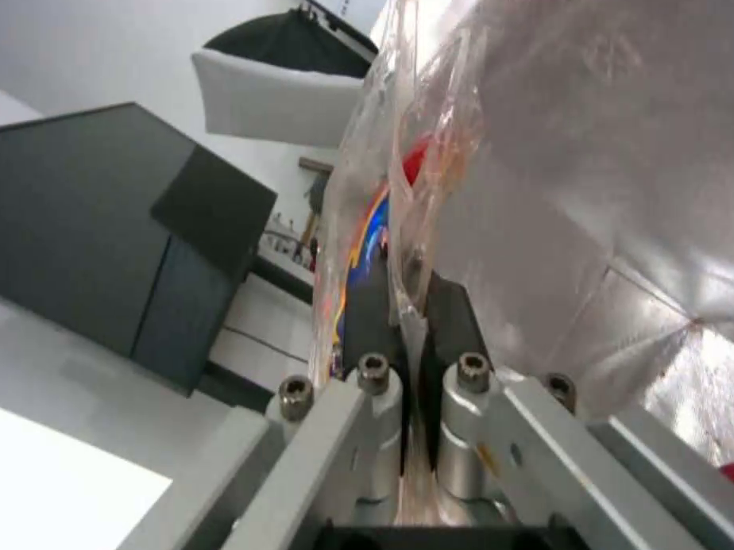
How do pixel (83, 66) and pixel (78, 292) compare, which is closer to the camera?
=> Pixel (78, 292).
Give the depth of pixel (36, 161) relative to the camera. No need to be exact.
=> About 33 in.
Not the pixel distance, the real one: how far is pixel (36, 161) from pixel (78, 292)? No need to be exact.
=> About 14 in.
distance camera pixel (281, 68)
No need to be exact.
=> About 54 in.
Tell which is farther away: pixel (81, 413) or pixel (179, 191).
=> Pixel (179, 191).
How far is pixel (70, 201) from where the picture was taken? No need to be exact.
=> About 32 in.
